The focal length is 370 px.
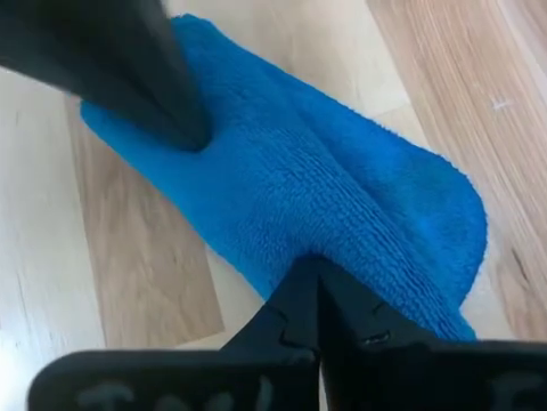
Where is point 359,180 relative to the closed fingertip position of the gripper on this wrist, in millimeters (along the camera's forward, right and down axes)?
(9, 17, -27)

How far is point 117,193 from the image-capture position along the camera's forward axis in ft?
0.480

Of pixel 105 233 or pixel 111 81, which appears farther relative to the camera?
pixel 105 233

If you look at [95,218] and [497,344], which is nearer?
[497,344]

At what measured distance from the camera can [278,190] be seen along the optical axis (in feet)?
0.368

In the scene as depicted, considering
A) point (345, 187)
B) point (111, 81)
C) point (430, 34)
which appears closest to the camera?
point (111, 81)

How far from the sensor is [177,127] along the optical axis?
0.357ft

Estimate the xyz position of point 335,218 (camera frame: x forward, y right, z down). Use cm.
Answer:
(10.7, 1.8, 0.4)

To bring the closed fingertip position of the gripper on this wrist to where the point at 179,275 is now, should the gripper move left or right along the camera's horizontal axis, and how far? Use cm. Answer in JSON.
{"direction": "left", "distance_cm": 4.4}

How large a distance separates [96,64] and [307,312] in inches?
2.86

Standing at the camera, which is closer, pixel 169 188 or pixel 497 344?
pixel 497 344

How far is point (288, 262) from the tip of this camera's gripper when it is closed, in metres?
0.006

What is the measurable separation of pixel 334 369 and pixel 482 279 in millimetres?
66

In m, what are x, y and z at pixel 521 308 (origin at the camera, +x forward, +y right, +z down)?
(0.111, 0.075, 0.031)

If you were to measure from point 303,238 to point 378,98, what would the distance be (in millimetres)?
61

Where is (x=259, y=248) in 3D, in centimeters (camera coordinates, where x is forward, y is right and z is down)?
(11.5, -0.4, 1.3)

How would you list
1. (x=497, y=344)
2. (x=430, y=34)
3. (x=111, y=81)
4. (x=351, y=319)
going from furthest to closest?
1. (x=430, y=34)
2. (x=111, y=81)
3. (x=351, y=319)
4. (x=497, y=344)

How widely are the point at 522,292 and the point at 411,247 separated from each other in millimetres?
38

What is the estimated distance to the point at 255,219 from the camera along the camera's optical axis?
4.52 inches

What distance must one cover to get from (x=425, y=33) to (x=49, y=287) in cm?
17.2

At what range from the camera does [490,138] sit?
123 millimetres

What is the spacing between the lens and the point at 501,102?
0.124 metres

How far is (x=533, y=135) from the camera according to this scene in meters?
0.120

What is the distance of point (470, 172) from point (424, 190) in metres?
0.018

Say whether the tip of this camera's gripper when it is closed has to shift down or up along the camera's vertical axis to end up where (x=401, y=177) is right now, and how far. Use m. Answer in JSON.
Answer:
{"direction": "up", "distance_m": 0.028}

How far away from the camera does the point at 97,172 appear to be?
150mm

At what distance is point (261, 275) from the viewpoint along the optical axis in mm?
115
